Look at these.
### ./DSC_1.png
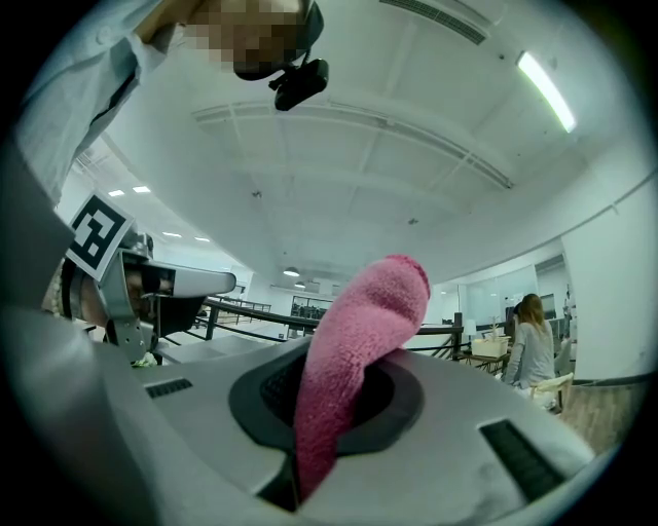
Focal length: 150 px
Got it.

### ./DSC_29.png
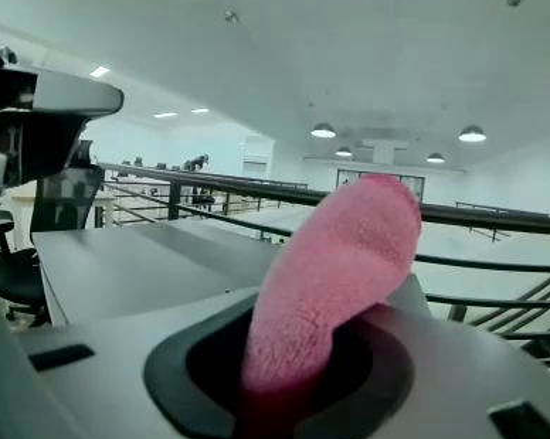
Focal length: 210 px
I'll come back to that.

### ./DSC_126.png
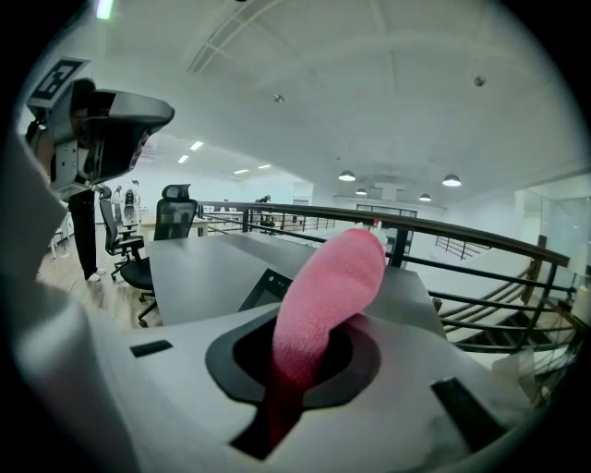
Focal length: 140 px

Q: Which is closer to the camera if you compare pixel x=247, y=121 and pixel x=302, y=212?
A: Pixel x=302, y=212
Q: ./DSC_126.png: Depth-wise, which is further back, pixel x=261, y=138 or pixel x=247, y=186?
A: Pixel x=247, y=186
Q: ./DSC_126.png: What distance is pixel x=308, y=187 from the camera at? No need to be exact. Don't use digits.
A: Six hundred twenty-six centimetres
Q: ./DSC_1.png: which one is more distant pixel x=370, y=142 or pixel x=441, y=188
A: Pixel x=441, y=188
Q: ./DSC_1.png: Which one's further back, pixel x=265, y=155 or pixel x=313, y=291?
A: Pixel x=313, y=291
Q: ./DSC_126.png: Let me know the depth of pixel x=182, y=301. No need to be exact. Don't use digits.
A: Twenty-six centimetres
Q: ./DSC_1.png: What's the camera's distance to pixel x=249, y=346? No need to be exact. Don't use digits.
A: One hundred centimetres
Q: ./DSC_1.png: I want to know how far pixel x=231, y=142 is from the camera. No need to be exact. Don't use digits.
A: Two hundred eight centimetres
